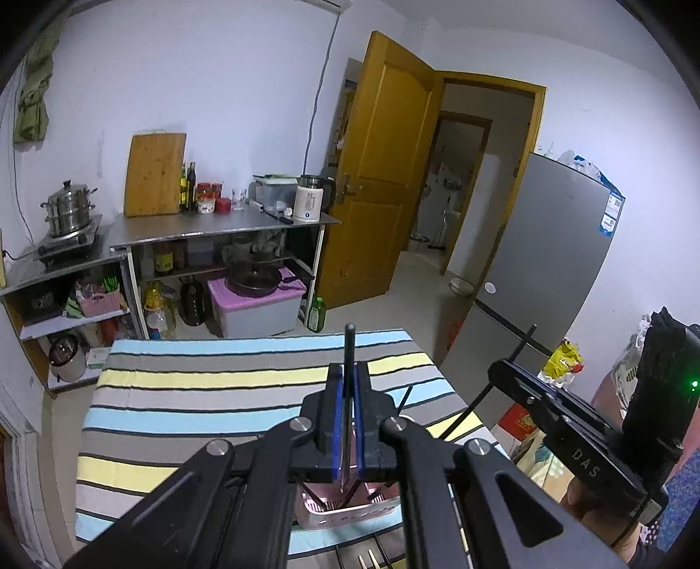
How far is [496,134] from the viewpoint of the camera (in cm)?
214.0

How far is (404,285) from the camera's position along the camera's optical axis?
8.651 feet

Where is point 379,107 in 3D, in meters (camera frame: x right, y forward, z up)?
(0.198, 1.294, 1.152)

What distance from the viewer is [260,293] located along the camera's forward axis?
54.28 inches

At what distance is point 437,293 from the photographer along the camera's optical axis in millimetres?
2656

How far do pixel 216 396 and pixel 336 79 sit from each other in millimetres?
1883

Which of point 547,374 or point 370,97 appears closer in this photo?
point 547,374

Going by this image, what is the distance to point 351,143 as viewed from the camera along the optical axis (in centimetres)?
134.8

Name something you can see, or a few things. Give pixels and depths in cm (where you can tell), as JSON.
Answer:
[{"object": "striped tablecloth", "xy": [197, 394], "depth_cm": 40.4}, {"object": "pink utensil holder", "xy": [350, 514]}, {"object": "open wooden door", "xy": [385, 175], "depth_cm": 163.8}, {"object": "dark chopstick", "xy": [349, 350]}, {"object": "grey fridge", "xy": [547, 245], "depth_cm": 87.6}]

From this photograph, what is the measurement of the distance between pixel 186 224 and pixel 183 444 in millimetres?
1037

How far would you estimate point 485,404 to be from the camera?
124.2cm

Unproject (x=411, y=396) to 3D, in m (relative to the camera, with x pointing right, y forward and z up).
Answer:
(0.132, 0.506, -0.193)

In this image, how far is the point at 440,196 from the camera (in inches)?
144.34

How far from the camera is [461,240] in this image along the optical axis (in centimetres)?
288.3

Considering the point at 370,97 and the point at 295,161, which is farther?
the point at 295,161

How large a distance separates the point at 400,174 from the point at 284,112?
0.89 m

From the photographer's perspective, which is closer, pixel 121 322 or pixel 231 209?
pixel 121 322

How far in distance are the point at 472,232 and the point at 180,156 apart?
2.85 m
